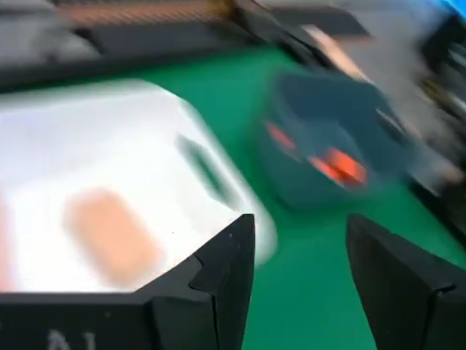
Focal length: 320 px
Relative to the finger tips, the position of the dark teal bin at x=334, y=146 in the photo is higher.
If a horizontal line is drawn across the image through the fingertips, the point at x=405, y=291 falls below it.
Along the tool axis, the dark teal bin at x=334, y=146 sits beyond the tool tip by 11.8 in.
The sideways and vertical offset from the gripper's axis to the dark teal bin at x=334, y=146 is 2.8 in to the right and 1.8 in down.
